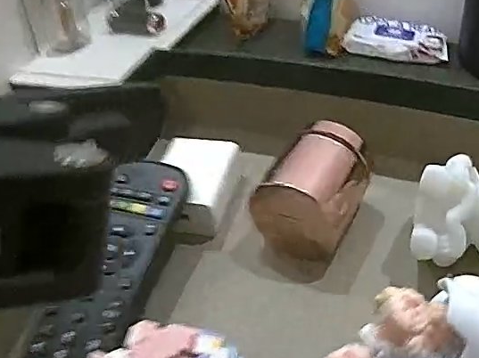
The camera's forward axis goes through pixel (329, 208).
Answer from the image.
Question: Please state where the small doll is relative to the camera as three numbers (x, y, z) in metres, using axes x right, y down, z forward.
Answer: (0.029, 0.037, 0.179)

